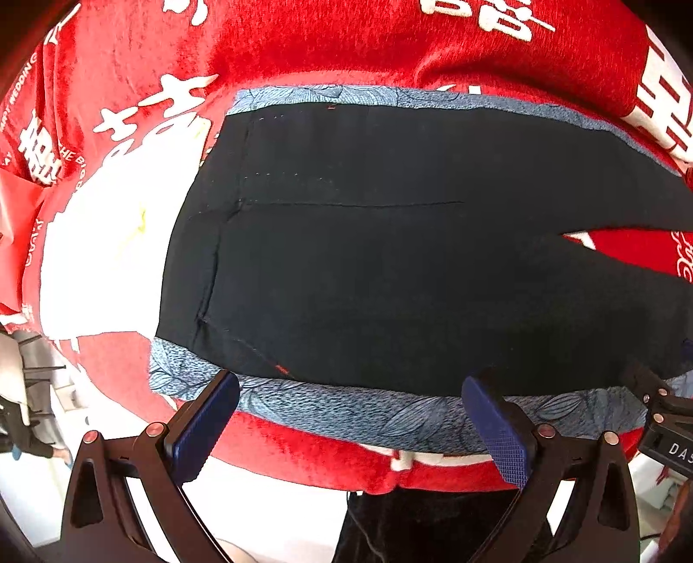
Tell me how far into the scene the spot at pixel <420, 215> sits, measured from the camera. (Unit: inches) Tell me briefly. About 7.8 inches.
Which is closer to the camera if you compare the spot at pixel <124, 300> and the spot at pixel <363, 425>? Answer in a sentence. I'd say the spot at pixel <363, 425>.
distance camera the spot at pixel <218, 318>
(Unit: inches) Tell me briefly. Close to 7.7 inches.
Depth estimate for the spot at pixel <415, 399>, please. (Unit: inches) Tell me briefly. 6.8 inches.
